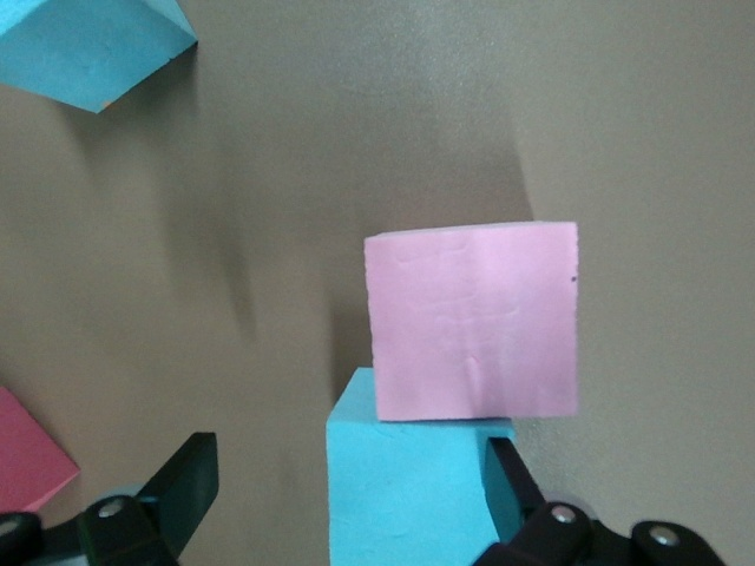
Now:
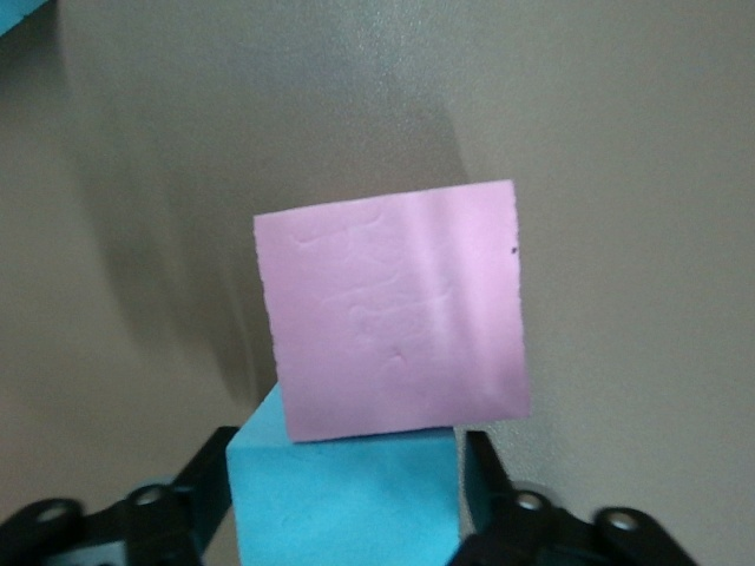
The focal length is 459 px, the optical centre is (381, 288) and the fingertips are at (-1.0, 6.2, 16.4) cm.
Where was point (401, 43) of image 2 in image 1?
[480, 91]
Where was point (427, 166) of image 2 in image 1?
[496, 196]
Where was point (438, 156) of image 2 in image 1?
[506, 188]
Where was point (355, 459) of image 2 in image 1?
[430, 438]
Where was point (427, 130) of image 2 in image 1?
[498, 166]
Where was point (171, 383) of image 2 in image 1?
[265, 364]
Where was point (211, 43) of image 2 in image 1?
[318, 84]
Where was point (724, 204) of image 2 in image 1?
out of view
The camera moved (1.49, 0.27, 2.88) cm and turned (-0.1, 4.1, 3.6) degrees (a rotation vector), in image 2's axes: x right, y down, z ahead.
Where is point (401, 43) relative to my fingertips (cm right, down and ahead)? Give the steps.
In image 1: (480, 91)
Lens distortion: small
With the camera's turn undone = (480, 91) rotated by (0.1, -4.1, -3.6) degrees = (434, 88)
Shift in y = 88 - 43 = 45 px
Pixels from centre = 88 - 288 = -200 px
Depth = (focal length * move down - pixels from centre * move ahead) / shift = (459 * 0.27 - (-200) * 2.88) / 45 = (123.93 - (-576)) / 45 = 699.93 / 45 = 15.6 cm
Right of the camera = (x - centre x) * depth / focal length = (401 - 381) * 15.6 / 459 = 0.7 cm
Down from the camera = (y - centre y) * depth / focal length = (43 - 288) * 15.6 / 459 = -8.3 cm
From the fingertips = (right, down, depth) - fingertips = (0.7, -8.3, 15.6) - (-1.0, 6.2, 16.4) = (1.7, -14.5, -0.8) cm
Between the fingers? no
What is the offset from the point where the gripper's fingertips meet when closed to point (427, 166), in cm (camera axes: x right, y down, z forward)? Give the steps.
In image 1: (496, 196)
Lens distortion: small
With the camera's turn undone = (496, 196) rotated by (0.1, -4.1, -3.6) degrees = (456, 191)
Shift in x = 456 - 427 = 29 px
Pixels from centre = 456 - 381 = 75 px
Depth = (focal length * move right - pixels from centre * move ahead) / shift = (459 * 1.49 - 75 * 2.88) / 29 = (683.91 - 216) / 29 = 467.91 / 29 = 16.1 cm
Right of the camera = (x - centre x) * depth / focal length = (427 - 381) * 16.1 / 459 = 1.6 cm
Down from the camera = (y - centre y) * depth / focal length = (166 - 288) * 16.1 / 459 = -4.3 cm
From the fingertips = (right, down, depth) - fingertips = (1.6, -4.3, 16.1) - (-1.0, 6.2, 16.4) = (2.6, -10.5, -0.3) cm
Between the fingers? no
